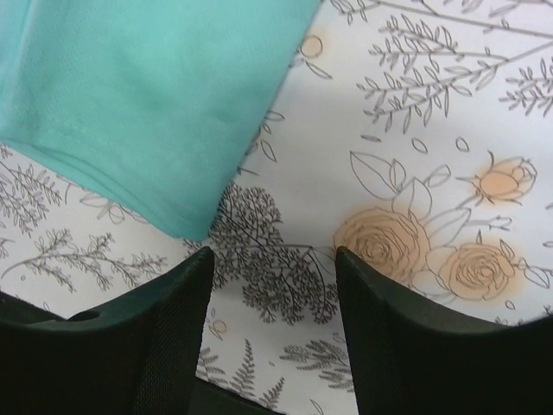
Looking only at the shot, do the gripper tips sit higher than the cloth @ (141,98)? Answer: No.
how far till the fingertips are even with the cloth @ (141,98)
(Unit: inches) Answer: 2.1 in.
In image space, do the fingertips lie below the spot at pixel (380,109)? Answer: Yes.
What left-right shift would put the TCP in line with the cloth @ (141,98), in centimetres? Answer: 5.9 cm to the left.
